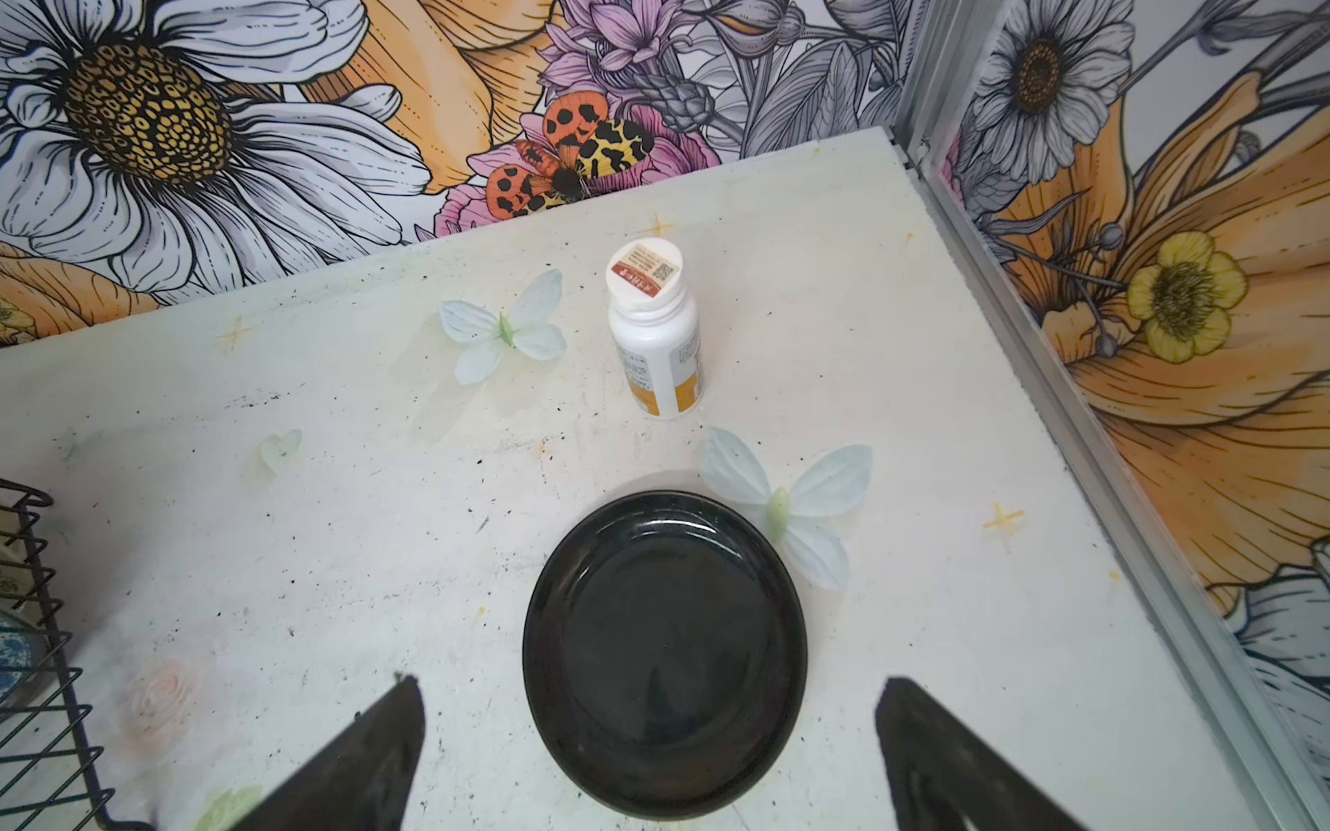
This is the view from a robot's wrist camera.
From this view, does the small white pill bottle at (653,307) appear narrower than 9 centimeters? Write 1 for yes and 0 for no. Answer: 1
To get to the black plate at (667,638), what vertical direction in the photo does the small white pill bottle at (653,307) need to move in? Answer: Down.
